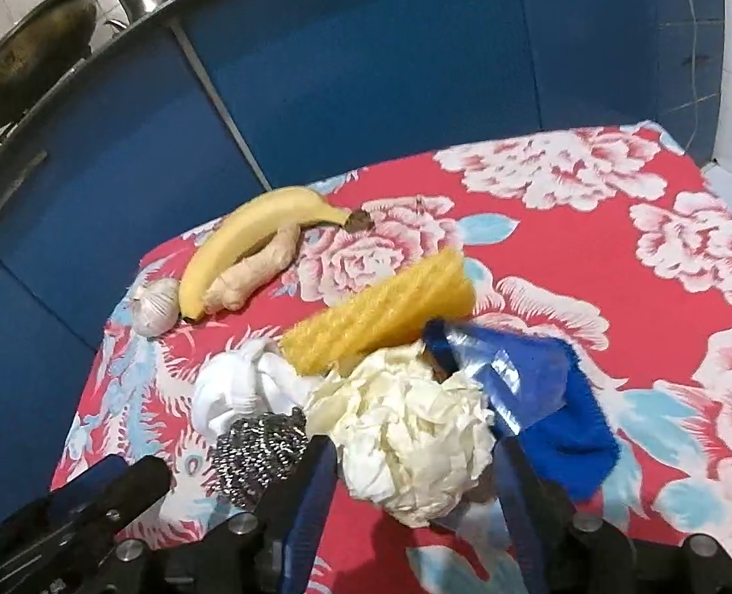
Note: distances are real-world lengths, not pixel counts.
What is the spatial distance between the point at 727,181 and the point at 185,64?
139.5 centimetres

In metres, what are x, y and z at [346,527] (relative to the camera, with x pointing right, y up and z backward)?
(-0.011, -0.101, -0.158)

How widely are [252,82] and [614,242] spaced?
444 mm

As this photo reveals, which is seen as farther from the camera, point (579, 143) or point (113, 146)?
point (113, 146)

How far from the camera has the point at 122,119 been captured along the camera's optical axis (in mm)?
398

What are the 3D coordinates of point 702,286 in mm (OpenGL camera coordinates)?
(179, 11, -162)

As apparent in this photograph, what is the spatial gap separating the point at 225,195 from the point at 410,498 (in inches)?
19.83

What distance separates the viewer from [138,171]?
447 millimetres

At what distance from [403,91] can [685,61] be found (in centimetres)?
76.3

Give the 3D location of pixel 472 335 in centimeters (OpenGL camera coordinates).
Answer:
(4.1, -1.5, -15.3)

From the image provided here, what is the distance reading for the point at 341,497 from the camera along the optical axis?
0.169 meters

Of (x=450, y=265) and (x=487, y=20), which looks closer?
(x=450, y=265)

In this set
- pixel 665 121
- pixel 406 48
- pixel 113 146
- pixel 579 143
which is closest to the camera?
pixel 579 143

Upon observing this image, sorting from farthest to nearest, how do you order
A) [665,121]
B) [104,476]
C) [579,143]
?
[665,121], [579,143], [104,476]

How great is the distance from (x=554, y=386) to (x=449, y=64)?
535 mm

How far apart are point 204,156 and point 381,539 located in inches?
19.20

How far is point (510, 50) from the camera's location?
1.709ft

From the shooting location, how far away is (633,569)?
50mm

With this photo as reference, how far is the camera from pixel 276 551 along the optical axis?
70 mm

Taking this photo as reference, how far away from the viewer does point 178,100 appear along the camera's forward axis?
1.371 ft

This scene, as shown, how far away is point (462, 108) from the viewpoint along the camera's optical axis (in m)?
0.566

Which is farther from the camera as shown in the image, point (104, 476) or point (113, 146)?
point (113, 146)

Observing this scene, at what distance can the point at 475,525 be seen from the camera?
0.124 meters
